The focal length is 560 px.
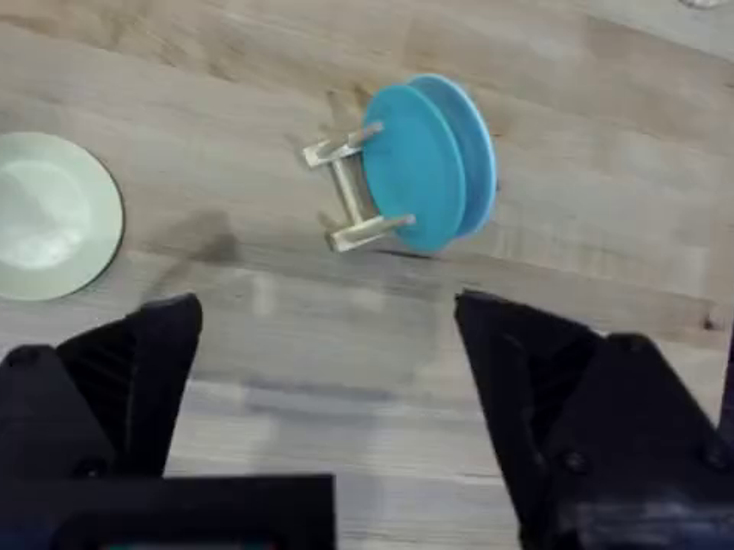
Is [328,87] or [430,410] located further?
[430,410]

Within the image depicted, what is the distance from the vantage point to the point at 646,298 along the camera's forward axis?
530 mm

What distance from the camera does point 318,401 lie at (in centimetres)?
43.5

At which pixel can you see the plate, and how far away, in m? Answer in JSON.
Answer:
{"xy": [34, 214], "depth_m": 0.364}

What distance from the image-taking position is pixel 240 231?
0.41m

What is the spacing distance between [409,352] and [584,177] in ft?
0.73

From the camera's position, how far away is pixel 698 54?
1.785 ft

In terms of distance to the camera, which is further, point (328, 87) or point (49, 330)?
point (328, 87)

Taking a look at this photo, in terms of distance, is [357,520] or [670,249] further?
[670,249]

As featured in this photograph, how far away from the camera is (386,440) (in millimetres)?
453

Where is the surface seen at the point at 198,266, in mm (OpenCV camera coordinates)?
(-125, -6, 404)

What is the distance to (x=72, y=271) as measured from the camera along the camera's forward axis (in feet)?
1.22

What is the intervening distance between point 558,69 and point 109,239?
1.301 ft

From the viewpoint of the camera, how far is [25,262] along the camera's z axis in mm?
363

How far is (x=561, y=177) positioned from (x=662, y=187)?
10.7 centimetres

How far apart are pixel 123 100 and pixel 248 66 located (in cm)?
9.5

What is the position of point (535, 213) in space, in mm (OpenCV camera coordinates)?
(144, -53, 493)

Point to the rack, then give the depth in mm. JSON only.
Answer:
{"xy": [349, 193], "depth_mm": 430}

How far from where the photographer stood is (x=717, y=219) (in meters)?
0.55
